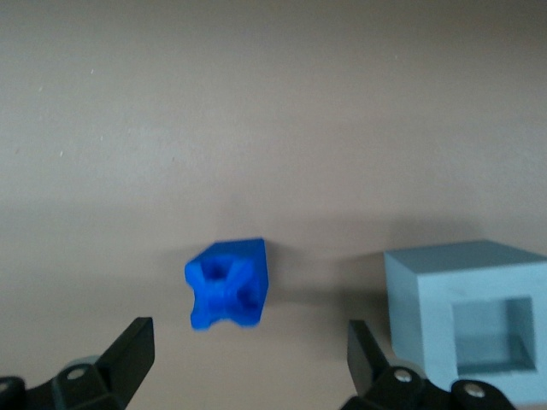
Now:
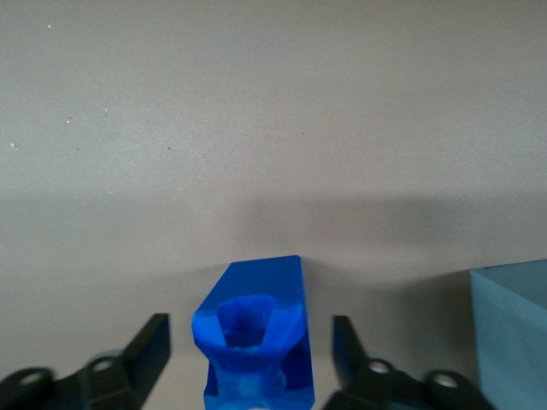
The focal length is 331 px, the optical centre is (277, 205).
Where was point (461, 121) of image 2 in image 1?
[378, 146]
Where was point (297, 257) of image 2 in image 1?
[262, 239]
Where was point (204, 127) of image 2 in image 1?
[198, 145]
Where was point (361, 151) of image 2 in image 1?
[308, 165]
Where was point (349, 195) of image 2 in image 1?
[299, 195]
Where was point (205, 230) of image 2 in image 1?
[197, 218]
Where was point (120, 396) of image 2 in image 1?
on the gripper
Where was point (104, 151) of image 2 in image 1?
[126, 160]
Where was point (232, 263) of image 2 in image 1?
[215, 242]
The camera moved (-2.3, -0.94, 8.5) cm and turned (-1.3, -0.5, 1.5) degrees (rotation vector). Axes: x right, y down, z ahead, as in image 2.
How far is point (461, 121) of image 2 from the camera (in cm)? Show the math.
Same point in image 1: (378, 146)
Lens distortion: small
Corrected for the turn = (378, 146) rotated by (1.3, 0.5, -1.5) degrees = (380, 135)
Parallax in x = 380 - 461 = -81 px
Pixels from centre = 380 - 277 = 103 px
Depth = (focal length · move right - pixels from centre · move ahead) / parallax = (331 · (-2.3) - 103 · 8.5) / (-81) = (-761.3 - 875.5) / (-81) = -1636.8 / (-81) = 20.2 cm
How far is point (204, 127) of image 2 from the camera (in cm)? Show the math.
Same point in image 1: (198, 145)
Lens distortion: small
Corrected for the turn = (198, 145) rotated by (1.3, 0.5, -1.5) degrees = (199, 139)
Parallax in y = 139 - 127 = 12 px
Pixels from centre = 139 - 205 = -66 px
Depth = (focal length · move down - pixels from centre · move ahead) / parallax = (331 · (-0.94) - (-66) · 8.5) / 12 = (-311.14 - (-561)) / 12 = 249.86 / 12 = 20.8 cm
